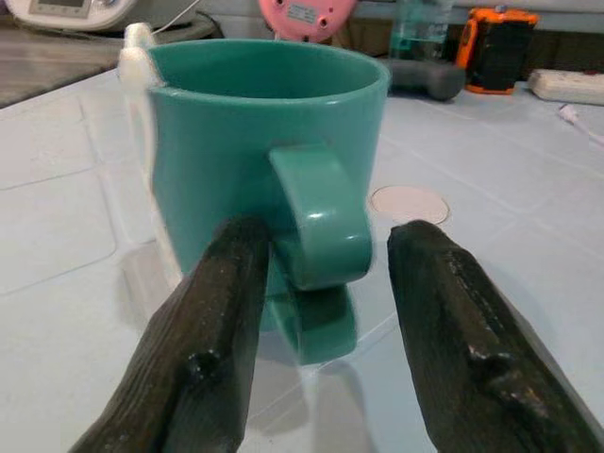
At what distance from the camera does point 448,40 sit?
0.484 meters

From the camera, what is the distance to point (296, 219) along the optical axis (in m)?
0.082

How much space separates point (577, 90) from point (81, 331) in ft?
1.691

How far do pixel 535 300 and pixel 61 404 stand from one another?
183 mm

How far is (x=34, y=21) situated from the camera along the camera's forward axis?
2.176ft

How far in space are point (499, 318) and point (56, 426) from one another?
12.4 cm

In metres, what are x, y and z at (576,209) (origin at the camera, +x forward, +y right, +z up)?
(0.231, 0.167, 0.007)

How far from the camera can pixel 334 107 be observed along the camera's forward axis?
95mm

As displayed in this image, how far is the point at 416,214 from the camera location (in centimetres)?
22.2

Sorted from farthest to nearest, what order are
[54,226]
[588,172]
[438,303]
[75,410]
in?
1. [588,172]
2. [54,226]
3. [75,410]
4. [438,303]

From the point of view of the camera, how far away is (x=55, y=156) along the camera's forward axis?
27.4 centimetres

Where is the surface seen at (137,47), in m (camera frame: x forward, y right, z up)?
(0.108, -0.047, 0.049)

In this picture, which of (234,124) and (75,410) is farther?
(75,410)

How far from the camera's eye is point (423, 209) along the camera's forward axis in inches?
8.93

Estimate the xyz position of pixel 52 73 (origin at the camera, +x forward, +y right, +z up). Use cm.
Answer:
(48.1, -31.5, 18.7)

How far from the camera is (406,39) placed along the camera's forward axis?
18.83 inches

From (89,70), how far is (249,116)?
51.5 cm

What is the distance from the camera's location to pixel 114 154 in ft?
0.916

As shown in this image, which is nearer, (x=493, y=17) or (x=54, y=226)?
(x=54, y=226)

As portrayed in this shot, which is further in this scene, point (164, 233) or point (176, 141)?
point (164, 233)

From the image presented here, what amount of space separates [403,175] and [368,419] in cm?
18.1

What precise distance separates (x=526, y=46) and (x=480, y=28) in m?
0.053

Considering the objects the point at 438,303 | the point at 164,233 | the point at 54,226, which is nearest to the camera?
the point at 438,303
